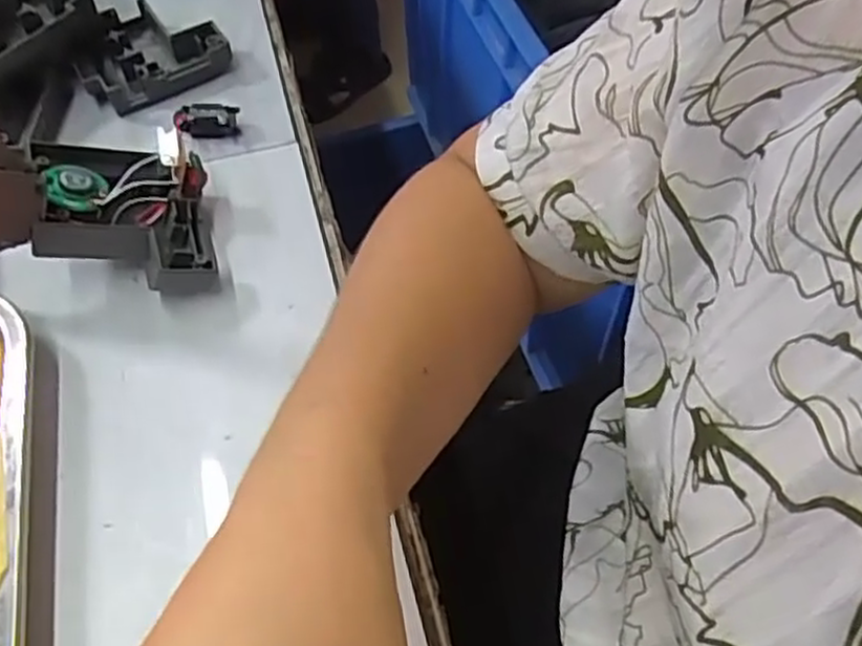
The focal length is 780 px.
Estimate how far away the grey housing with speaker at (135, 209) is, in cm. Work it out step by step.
Endpoints: (30, 239), (211, 239)
Actual span ≈ 8.4 cm
Span in the image = 211 − 30 = 181 px
Distance = focal length × actual span / span in the image = 780 × 8.4 / 181 = 36.2 cm
